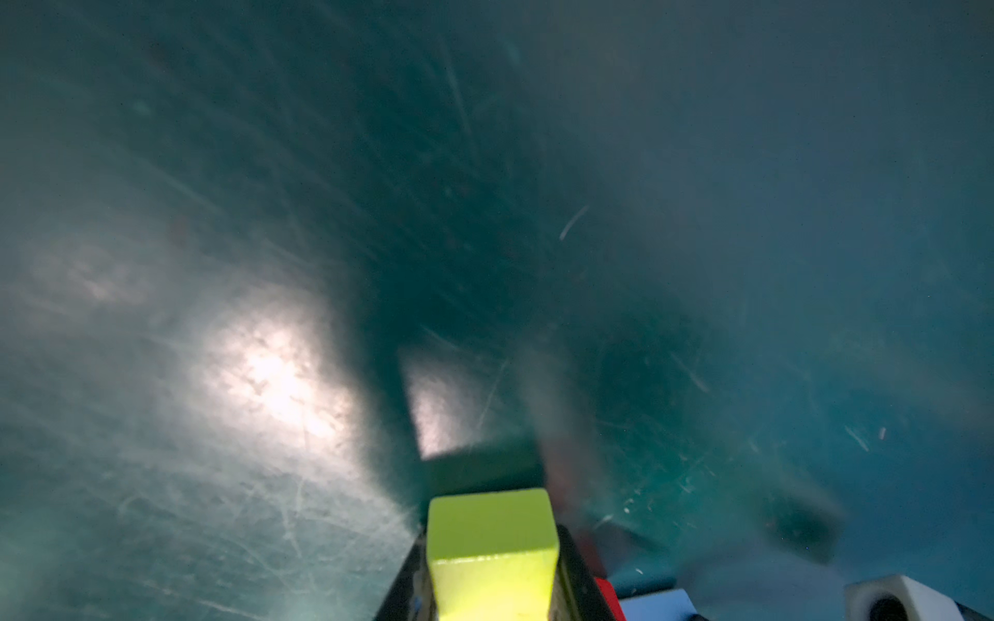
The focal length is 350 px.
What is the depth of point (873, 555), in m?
0.173
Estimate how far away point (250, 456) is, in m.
0.070
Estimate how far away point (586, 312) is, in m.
0.068
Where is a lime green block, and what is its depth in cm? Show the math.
Location: (492, 533)
Endpoints: (426, 554), (557, 554)
Span in the image = 557 - 426 = 131 px
Physical span ≈ 2.9 cm
Depth = focal length × physical span / span in the image = 350 × 2.9 / 131 = 7.7 cm
